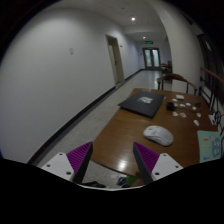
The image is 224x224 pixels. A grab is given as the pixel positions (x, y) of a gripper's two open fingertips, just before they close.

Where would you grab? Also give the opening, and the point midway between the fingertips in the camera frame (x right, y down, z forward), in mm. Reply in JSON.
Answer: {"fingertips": [[163, 106], [174, 107]], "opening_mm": 75, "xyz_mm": [344, -29, 443]}

